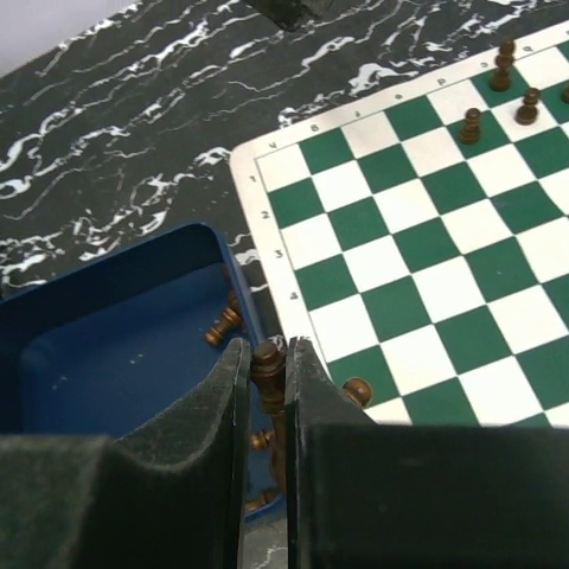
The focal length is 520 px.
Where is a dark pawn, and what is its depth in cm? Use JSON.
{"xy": [525, 115], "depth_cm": 38.0}
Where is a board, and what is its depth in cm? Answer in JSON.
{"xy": [539, 275], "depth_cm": 33.3}
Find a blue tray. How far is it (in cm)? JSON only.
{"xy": [85, 350], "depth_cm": 37.5}
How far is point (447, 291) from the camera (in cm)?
34.1
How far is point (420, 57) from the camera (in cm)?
43.5
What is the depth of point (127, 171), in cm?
44.5
